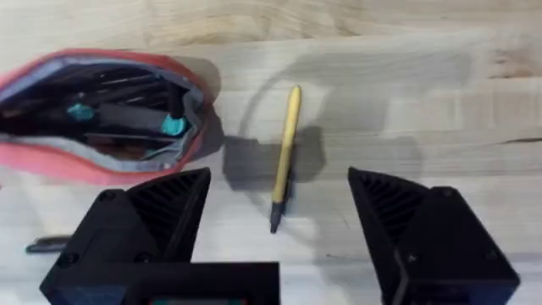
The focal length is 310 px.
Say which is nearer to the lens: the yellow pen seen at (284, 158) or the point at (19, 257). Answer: Between the yellow pen seen at (284, 158) and the point at (19, 257), the one that comes first in depth is the yellow pen seen at (284, 158).
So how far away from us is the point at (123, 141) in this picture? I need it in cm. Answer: From the lens, the point at (123, 141) is about 29.0 centimetres away.
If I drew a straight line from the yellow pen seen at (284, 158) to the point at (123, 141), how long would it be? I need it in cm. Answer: The vector from the yellow pen seen at (284, 158) to the point at (123, 141) has a length of 15.3 centimetres.
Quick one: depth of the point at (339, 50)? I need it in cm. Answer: The depth at the point at (339, 50) is 29.2 centimetres.
